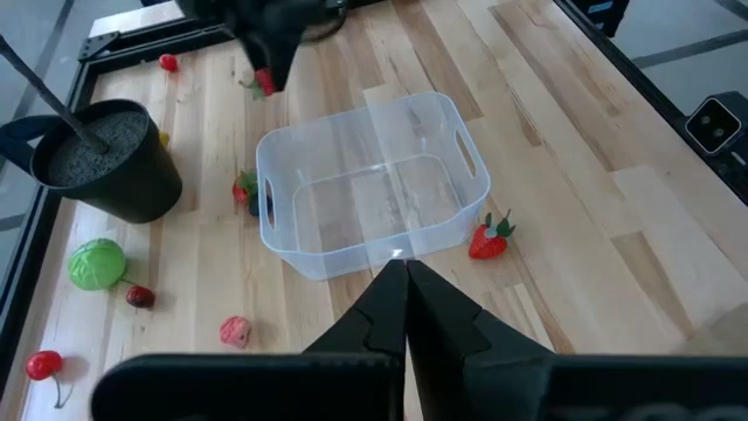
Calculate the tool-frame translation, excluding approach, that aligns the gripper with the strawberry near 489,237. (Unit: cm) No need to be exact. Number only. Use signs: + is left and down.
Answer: (-9, 8)
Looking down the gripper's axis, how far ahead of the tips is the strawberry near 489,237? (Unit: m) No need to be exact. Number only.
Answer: 0.22
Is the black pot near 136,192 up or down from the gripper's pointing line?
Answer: down
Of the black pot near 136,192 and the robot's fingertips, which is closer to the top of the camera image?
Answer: The black pot near 136,192
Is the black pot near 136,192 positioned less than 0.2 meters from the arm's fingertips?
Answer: No
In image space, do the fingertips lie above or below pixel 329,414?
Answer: Above
